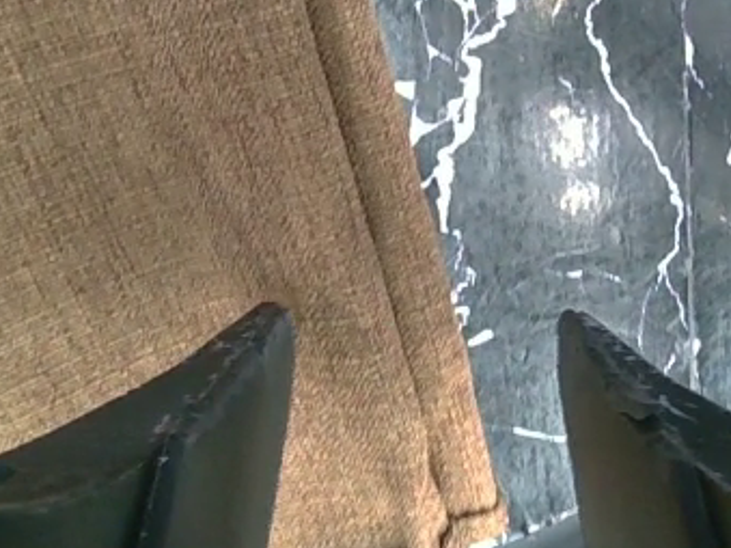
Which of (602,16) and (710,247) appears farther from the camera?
(710,247)

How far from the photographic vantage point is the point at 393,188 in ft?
0.519

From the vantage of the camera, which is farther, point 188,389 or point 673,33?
point 673,33

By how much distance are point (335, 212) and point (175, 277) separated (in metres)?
0.032

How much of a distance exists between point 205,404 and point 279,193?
6.3 cm

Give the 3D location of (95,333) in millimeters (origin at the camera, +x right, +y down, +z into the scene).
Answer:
(-49, 11, 159)

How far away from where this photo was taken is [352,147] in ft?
0.511

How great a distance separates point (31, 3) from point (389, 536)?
0.121 metres

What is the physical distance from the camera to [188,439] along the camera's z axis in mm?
90

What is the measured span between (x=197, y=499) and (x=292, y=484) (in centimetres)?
8.4

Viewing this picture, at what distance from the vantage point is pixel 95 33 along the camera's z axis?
0.450 feet

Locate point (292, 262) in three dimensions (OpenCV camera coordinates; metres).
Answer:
(-0.014, -0.002, 0.162)

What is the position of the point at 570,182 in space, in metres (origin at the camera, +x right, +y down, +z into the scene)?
(0.046, -0.021, 0.185)

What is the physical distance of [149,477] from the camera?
0.080 metres

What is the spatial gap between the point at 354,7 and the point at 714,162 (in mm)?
102

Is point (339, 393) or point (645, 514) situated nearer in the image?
point (645, 514)

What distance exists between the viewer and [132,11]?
0.451 feet

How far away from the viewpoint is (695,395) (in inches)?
4.07

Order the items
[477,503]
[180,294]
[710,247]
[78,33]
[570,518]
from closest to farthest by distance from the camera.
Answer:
[78,33] < [180,294] < [477,503] < [710,247] < [570,518]

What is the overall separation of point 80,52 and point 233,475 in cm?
7.4

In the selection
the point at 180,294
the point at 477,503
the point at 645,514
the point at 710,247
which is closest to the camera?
the point at 645,514

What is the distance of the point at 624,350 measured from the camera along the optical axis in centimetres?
12.4

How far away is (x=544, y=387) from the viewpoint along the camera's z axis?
206mm
